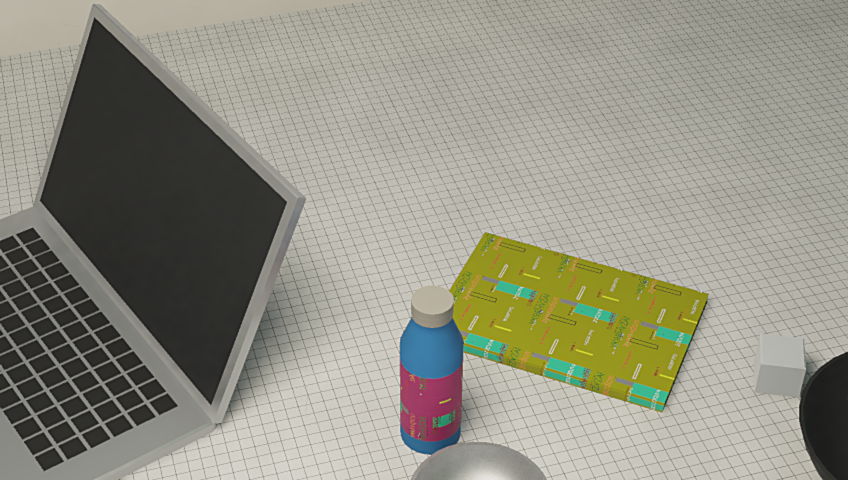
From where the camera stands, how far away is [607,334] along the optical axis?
1.168 metres

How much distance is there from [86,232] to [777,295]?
1.938ft

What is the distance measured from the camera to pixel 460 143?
1.382 m

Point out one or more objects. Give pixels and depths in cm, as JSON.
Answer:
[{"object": "book", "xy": [575, 320], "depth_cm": 118.1}, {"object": "block", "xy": [779, 365], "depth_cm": 110.9}]

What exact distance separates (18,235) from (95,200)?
0.094 metres

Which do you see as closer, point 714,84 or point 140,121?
point 140,121

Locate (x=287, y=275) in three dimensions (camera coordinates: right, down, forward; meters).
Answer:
(-0.118, 0.031, 1.235)

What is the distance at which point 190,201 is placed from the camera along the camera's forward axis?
1.108 meters

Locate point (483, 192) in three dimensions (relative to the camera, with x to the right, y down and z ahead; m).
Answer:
(0.055, -0.044, 1.324)

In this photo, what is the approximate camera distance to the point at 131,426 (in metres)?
1.084

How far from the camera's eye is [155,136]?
3.748 ft

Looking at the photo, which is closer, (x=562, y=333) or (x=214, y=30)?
(x=562, y=333)

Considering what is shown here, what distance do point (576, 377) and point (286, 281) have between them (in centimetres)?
26.8

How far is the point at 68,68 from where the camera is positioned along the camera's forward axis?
1.476 m

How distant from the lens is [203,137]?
1.095m

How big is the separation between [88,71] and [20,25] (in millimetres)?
302

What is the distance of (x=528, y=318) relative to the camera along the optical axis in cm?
118.2

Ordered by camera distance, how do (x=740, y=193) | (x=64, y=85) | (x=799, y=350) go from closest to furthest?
(x=799, y=350)
(x=740, y=193)
(x=64, y=85)
